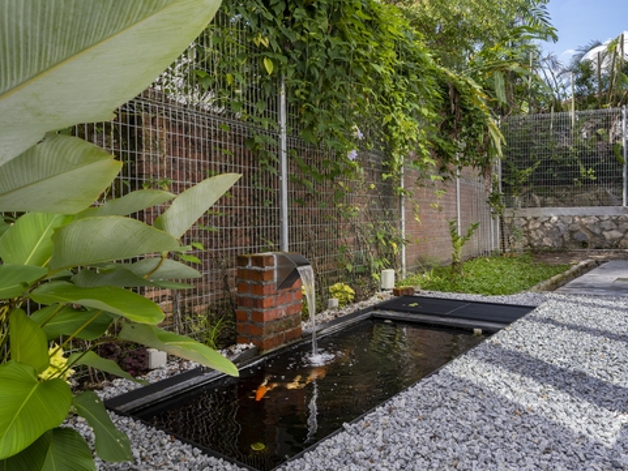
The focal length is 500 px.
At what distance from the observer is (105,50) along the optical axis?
1.93ft

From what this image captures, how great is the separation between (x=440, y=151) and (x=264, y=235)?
4393mm

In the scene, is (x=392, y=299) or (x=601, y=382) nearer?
(x=601, y=382)

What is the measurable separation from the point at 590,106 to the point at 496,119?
7.35 m

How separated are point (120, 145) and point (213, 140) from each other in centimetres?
73

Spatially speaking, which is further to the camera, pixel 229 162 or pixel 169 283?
pixel 229 162

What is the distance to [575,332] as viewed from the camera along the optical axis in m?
3.55

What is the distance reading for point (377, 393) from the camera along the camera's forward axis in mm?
2466

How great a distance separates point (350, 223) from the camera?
4.99m

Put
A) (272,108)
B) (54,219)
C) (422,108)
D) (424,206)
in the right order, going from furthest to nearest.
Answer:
(424,206) > (422,108) > (272,108) > (54,219)

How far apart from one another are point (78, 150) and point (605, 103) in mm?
16960

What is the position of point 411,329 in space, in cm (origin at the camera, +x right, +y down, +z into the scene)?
(77, 74, 390)

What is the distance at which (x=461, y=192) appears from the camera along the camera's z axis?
851 centimetres

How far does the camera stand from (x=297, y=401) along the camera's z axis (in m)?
2.39

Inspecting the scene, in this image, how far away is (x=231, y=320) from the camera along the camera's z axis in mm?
3525

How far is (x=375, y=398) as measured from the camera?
7.83 feet

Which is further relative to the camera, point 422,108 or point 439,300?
point 422,108

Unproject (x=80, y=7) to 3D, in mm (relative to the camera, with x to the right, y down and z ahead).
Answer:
(-254, -248, 553)

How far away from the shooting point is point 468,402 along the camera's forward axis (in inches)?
88.3

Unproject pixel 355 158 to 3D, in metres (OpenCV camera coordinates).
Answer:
(0.41, -0.76, 4.97)

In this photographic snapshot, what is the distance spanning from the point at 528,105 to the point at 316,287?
10783 mm

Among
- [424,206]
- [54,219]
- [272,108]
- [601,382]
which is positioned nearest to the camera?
[54,219]

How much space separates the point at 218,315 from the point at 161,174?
104cm
